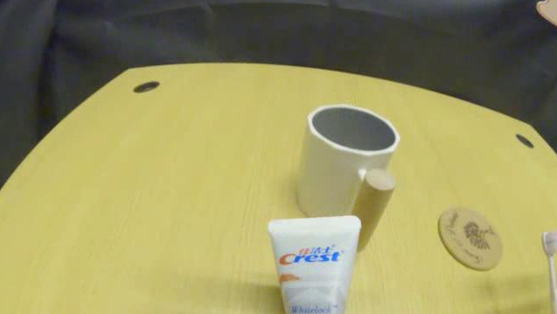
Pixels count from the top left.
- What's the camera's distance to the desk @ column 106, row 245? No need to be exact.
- 24 centimetres
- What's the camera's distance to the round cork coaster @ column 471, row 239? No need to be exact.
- 26 centimetres
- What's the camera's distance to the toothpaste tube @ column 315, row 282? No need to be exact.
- 11 centimetres
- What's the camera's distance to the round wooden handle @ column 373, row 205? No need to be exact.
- 19 centimetres
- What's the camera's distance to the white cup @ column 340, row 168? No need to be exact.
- 23 centimetres
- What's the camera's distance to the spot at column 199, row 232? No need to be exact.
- 26 centimetres
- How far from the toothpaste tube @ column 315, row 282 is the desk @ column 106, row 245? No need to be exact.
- 24 centimetres
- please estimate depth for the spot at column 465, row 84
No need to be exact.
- 63 centimetres
